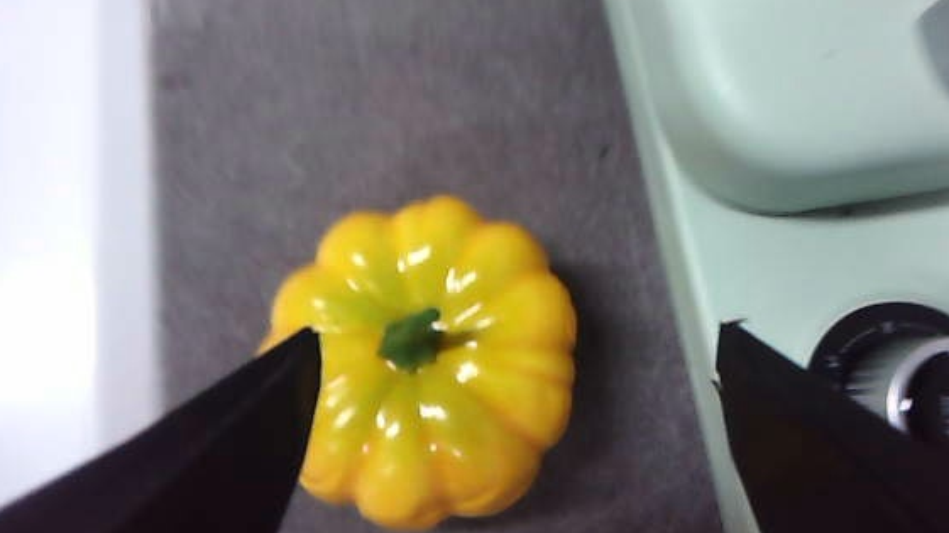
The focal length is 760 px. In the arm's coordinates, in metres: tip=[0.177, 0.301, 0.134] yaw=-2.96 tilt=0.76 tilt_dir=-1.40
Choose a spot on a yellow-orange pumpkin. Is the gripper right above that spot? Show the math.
Yellow-orange pumpkin: at (428, 357)
Spot straight below the gripper: (515, 390)
Offset right in the image ≈ -0.020 m
Offset up in the image ≈ 0.008 m
Image right, in the arm's axes = (cos(yaw), sin(yaw)) = (cos(-2.96), sin(-2.96)) = (-0.984, -0.181)
Image up, in the arm's axes = (-sin(yaw), cos(yaw)) = (0.181, -0.984)
Move = offset right · image right + offset up · image up = -0.020 · (-0.984, -0.181) + 0.008 · (0.181, -0.984) = (0.021, -0.004) m
New position = tip + move = (0.177, 0.301) + (0.021, -0.004) = (0.198, 0.297) m
Length of the move = √(0.021² + (-0.004)²) = 0.021 m
Lined up (within 0.02 m)? 0.021 ≥ 0.02, so no
